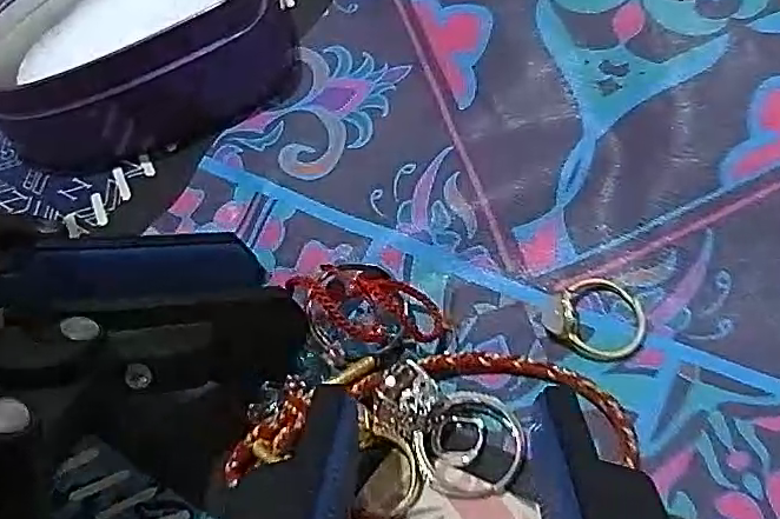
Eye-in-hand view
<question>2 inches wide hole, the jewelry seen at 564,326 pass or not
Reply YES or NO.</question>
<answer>YES</answer>
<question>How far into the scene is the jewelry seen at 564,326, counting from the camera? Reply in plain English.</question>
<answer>Relative to the camera, the jewelry seen at 564,326 sits at a depth of 14.4 centimeters.</answer>
